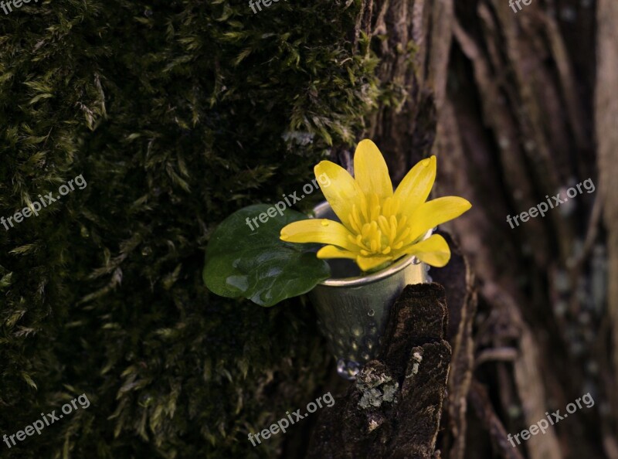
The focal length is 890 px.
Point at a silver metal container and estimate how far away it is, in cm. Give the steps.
Pixel: (358, 304)
Endpoints: (340, 374), (428, 232)
Apparent span = √((428 − 340)² + (374 − 232)²) = 167 px
Physical span ≈ 2.7 cm
Distance from the camera = focal length × physical span ÷ apparent span = 890 × 2.7 ÷ 167 = 14.4 cm
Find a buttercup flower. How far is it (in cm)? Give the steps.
Pixel: (379, 213)
Endpoints: (282, 229), (470, 205)
Apparent span = √((470 − 282)² + (229 − 205)²) = 190 px
Physical span ≈ 2.9 cm
Distance from the camera = focal length × physical span ÷ apparent span = 890 × 2.9 ÷ 190 = 13.6 cm
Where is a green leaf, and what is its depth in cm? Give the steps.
Pixel: (260, 258)
Endpoints: (206, 249), (328, 270)
Apparent span = √((328 − 206)² + (270 − 249)²) = 124 px
Physical span ≈ 1.9 cm
Distance from the camera = focal length × physical span ÷ apparent span = 890 × 1.9 ÷ 124 = 13.6 cm
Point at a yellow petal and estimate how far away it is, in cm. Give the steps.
Pixel: (317, 232)
Endpoints: (281, 229), (351, 235)
Apparent span = √((351 − 281)² + (235 − 229)²) = 70 px
Physical span ≈ 1.0 cm
Distance from the camera = focal length × physical span ÷ apparent span = 890 × 1.0 ÷ 70 = 12.7 cm
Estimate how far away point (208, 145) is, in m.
0.148
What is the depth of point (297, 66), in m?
0.145
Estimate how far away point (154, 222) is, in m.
0.149
